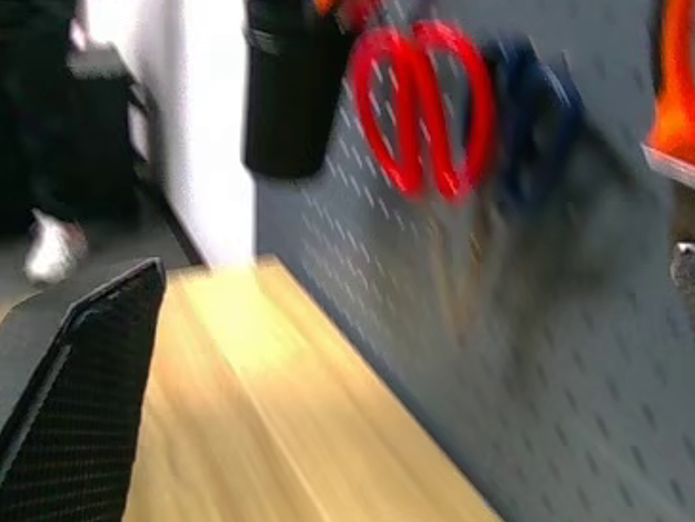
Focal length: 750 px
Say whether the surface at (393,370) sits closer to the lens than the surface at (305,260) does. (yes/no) yes
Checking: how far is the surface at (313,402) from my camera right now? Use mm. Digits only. 562
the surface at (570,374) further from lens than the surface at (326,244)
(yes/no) no
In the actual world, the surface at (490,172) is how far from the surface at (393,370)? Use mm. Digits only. 286
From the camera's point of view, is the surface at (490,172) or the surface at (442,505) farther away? surface at (442,505)
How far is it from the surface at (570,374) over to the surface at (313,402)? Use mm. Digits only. 223
